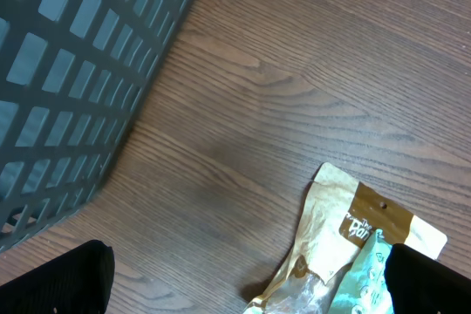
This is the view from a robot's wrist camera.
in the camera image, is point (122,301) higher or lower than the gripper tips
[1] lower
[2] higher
1
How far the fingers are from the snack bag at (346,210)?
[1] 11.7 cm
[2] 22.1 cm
2
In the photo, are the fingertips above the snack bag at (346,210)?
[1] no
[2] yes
1
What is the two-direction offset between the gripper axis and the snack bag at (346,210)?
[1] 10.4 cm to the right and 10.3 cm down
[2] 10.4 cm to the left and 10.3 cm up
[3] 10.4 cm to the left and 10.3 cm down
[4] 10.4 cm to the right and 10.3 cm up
1
